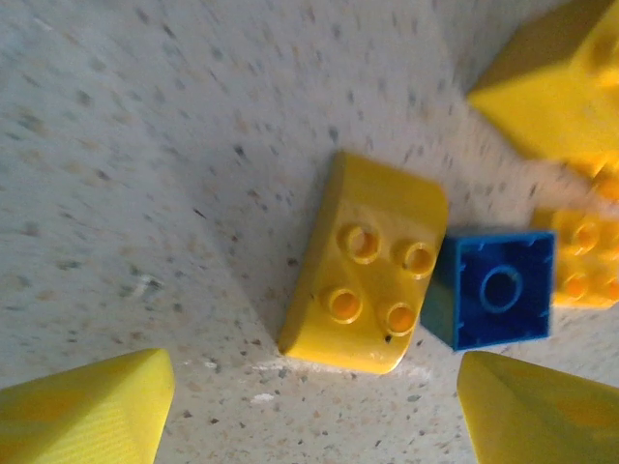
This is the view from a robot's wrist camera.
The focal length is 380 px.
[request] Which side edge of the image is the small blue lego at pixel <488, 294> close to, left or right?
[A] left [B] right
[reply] B
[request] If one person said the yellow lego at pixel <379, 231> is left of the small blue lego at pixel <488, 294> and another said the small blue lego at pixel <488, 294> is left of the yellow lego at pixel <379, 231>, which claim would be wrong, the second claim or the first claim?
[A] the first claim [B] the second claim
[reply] B
